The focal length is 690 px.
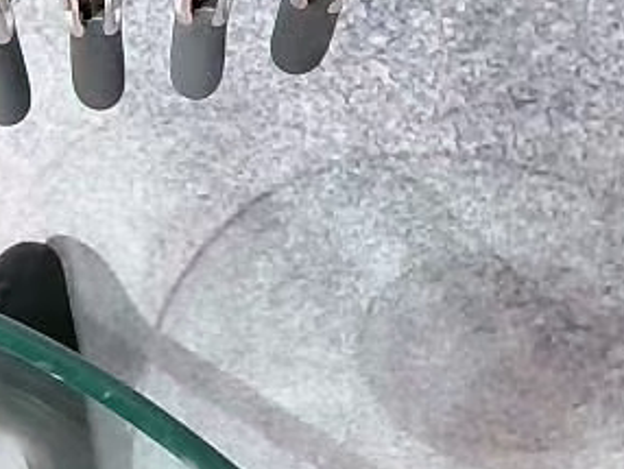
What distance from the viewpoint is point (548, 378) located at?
0.657 meters

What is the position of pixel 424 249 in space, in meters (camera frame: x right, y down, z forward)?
(0.090, 0.013, 0.625)

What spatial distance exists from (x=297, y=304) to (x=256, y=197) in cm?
11.4

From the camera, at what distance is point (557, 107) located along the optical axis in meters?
0.562

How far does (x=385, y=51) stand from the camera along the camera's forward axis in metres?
0.561

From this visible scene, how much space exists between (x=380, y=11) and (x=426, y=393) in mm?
347

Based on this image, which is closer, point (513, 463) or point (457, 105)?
point (457, 105)

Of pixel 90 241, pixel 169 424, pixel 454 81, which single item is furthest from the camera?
pixel 90 241

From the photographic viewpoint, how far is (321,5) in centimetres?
15.5

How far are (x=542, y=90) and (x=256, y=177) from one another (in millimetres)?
223

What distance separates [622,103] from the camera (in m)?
0.557

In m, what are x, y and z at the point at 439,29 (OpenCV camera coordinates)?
(0.089, -0.150, 0.550)

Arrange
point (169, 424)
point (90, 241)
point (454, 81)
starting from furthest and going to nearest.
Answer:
point (90, 241)
point (454, 81)
point (169, 424)

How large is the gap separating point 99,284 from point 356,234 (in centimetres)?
27.9

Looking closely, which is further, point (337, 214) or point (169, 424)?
point (337, 214)

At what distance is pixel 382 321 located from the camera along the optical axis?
2.176 feet

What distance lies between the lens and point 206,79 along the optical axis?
16.3cm

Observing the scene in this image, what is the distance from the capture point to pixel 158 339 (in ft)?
2.395

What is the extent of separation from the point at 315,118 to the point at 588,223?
21.8 cm

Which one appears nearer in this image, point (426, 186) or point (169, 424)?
point (169, 424)

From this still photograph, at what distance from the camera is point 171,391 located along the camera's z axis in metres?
0.757

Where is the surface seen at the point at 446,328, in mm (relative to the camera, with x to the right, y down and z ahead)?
(112, 82, 653)
